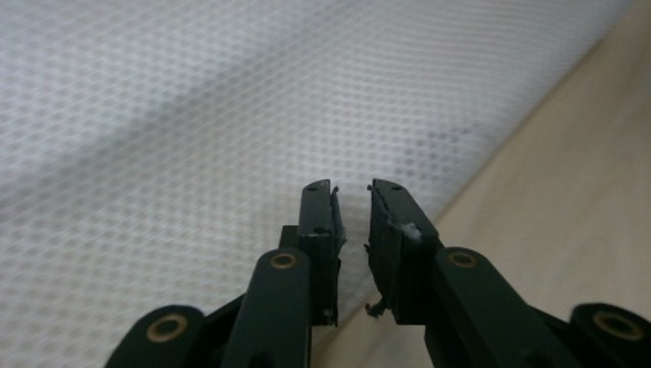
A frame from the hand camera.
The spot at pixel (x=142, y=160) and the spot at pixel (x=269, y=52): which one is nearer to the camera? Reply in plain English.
Closer: the spot at pixel (x=142, y=160)
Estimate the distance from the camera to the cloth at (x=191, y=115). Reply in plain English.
I'd estimate 140 millimetres.
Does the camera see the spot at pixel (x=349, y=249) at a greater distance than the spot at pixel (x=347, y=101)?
no
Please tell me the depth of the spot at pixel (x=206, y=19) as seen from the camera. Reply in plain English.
Roughly 155 millimetres from the viewpoint.
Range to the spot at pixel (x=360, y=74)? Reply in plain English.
It's 158 millimetres away.
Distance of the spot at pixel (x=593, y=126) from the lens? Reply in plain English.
153 millimetres.
